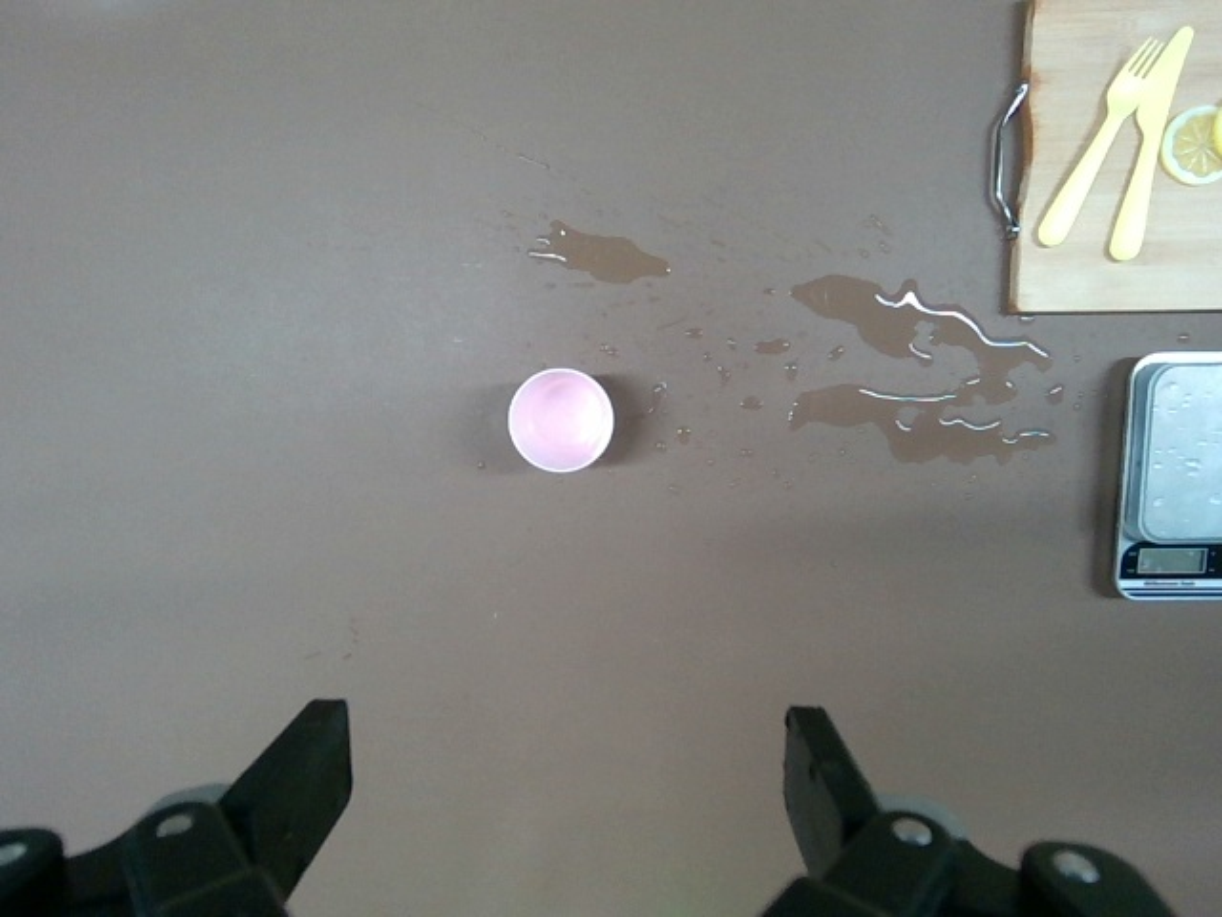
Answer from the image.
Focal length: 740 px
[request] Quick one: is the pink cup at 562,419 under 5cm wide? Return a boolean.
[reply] false
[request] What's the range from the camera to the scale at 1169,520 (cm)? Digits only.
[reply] 58.3
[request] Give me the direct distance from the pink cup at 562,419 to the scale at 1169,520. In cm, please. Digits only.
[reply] 48.9
